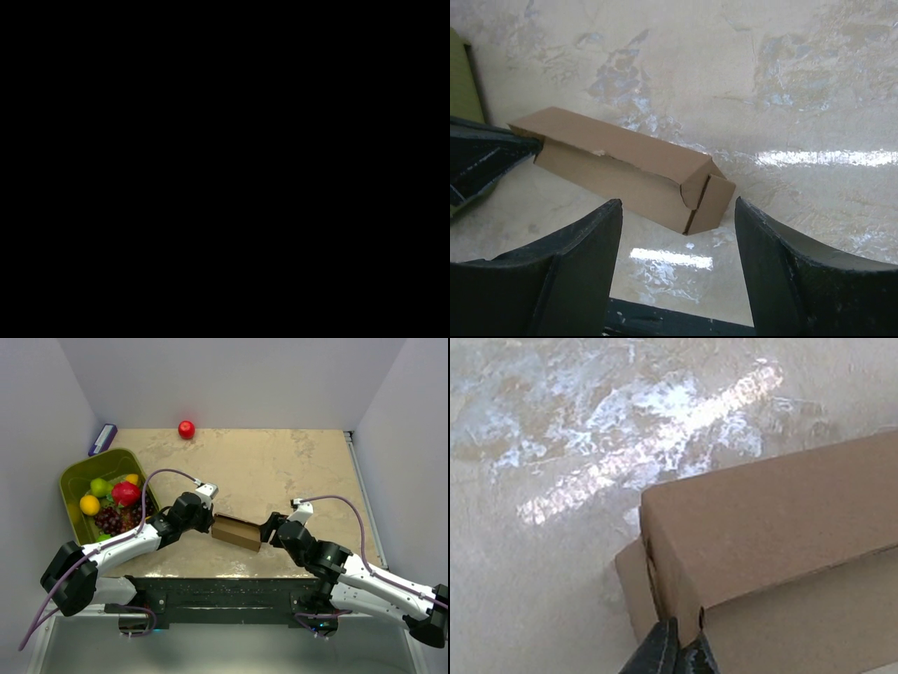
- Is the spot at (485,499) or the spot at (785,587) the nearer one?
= spot at (785,587)
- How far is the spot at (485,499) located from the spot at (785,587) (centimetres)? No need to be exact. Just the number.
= 13
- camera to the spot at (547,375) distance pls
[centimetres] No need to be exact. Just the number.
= 24
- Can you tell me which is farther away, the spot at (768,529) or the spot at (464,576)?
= spot at (464,576)
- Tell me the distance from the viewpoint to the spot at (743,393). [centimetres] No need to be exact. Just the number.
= 26
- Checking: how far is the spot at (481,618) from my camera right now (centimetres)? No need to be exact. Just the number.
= 23
